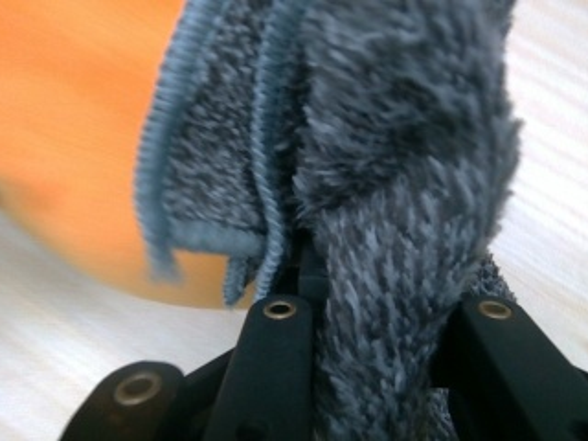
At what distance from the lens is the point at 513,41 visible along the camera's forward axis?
19.0cm

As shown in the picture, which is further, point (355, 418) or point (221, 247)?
point (221, 247)

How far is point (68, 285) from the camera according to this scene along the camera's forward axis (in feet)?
0.567

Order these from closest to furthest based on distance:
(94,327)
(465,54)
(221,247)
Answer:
(465,54) → (221,247) → (94,327)

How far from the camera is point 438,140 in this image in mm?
65

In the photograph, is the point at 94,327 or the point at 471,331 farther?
the point at 94,327

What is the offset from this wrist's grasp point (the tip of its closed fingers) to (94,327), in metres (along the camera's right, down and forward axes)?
(-0.099, 0.037, 0.058)

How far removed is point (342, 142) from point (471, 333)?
0.040 metres

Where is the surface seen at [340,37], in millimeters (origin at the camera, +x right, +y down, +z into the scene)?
(8, -30, 65)

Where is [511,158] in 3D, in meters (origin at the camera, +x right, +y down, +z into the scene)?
(0.037, -0.010, 0.065)

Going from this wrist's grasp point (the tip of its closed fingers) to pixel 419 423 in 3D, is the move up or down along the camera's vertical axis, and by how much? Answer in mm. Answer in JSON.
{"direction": "down", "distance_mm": 31}

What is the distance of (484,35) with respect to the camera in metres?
0.060

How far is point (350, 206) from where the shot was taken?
3.00 inches

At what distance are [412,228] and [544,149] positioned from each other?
152mm

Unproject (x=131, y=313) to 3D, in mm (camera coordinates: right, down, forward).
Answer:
(-66, 38, 170)

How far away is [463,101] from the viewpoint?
6.1cm

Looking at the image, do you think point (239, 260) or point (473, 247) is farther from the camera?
point (239, 260)

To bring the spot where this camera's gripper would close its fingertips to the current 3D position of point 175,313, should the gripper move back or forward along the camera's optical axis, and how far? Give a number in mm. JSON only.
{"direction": "forward", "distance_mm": 58}

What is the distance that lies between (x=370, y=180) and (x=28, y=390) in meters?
0.166

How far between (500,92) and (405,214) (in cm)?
2.5

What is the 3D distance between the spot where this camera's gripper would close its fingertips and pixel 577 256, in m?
0.123

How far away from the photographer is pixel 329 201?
0.079m

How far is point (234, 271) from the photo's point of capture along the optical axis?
0.098 metres

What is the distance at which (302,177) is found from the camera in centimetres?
7.9

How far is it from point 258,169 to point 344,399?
4.7 centimetres

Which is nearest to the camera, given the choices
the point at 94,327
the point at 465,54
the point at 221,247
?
the point at 465,54

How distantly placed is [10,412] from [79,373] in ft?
0.092
